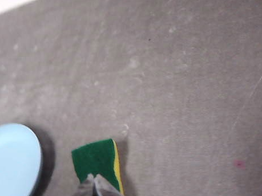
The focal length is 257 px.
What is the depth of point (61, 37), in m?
0.603
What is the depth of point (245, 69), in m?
0.357
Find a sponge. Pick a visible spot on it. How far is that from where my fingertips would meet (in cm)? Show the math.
Where the fingertips would meet: at (94, 183), depth: about 13.4 cm
Sponge: at (97, 159), depth: about 36.0 cm
Forward = object depth - fingertip depth = 36.0 - 13.4 = 22.6 cm
Right of the fingertips: about 0.5 cm
Down from the fingertips: about 1.0 cm
Distance = sqrt(forward^2 + right^2 + down^2) = sqrt(22.6^2 + 0.5^2 + 1.0^2) = 22.6 cm
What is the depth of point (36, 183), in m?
0.405
